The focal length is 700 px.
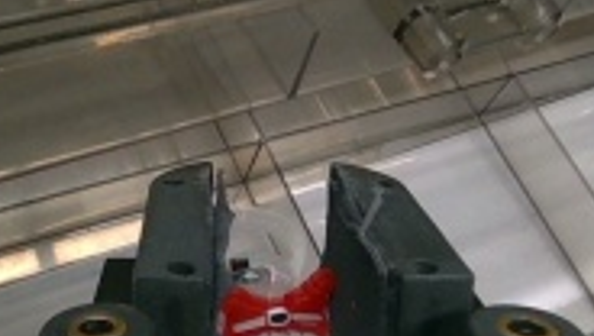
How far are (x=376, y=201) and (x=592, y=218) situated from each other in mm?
113

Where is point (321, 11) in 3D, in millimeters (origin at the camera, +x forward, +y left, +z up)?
(118, -4, 25)

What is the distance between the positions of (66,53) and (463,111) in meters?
0.125

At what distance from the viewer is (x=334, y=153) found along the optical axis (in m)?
0.176

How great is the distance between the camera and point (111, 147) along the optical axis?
0.120m

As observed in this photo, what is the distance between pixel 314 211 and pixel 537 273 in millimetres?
56

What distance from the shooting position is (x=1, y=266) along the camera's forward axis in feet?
0.450

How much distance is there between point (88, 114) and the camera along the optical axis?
10.9 centimetres

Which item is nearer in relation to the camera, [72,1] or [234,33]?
[72,1]

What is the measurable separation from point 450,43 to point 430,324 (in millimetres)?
65

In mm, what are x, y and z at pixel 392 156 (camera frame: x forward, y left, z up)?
(181, -23, 3)

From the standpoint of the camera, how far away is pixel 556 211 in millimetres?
186

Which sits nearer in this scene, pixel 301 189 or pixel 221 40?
pixel 221 40

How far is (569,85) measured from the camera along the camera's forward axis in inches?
8.37

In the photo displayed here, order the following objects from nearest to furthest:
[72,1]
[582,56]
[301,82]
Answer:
1. [72,1]
2. [301,82]
3. [582,56]

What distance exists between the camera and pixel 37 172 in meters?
0.116

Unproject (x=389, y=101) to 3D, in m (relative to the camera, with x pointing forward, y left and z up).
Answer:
(0.180, -0.022, 0.016)

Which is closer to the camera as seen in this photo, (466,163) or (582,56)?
(466,163)

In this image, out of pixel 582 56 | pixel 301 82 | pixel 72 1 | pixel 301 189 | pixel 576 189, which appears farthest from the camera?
pixel 582 56

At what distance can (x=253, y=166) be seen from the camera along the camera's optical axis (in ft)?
0.532

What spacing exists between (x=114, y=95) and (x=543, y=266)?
0.382ft

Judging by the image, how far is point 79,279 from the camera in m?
0.141

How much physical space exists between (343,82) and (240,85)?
0.080 feet
